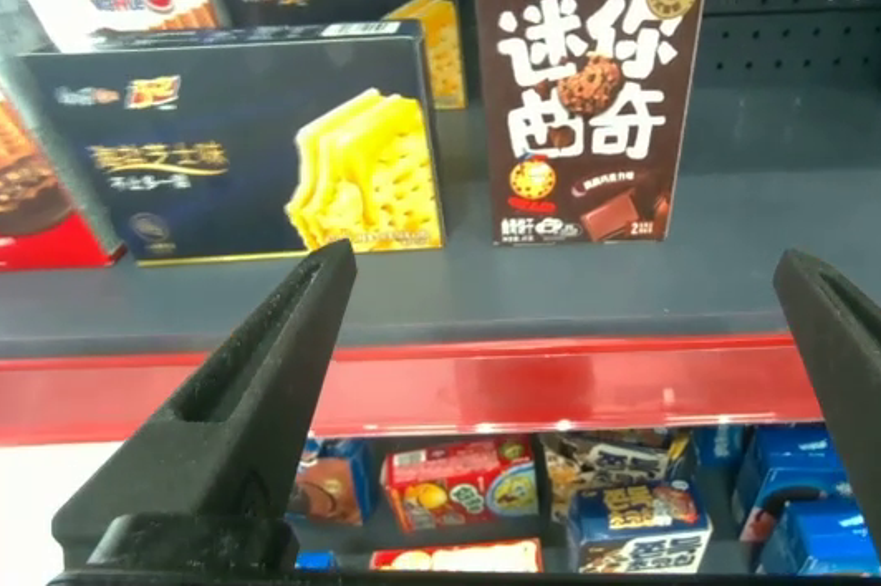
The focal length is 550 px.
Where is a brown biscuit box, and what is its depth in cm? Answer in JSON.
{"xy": [585, 50], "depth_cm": 22.2}
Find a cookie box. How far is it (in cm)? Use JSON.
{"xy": [457, 484], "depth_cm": 56.7}
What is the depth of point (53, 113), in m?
0.233
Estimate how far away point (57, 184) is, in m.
0.259
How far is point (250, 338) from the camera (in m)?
0.092
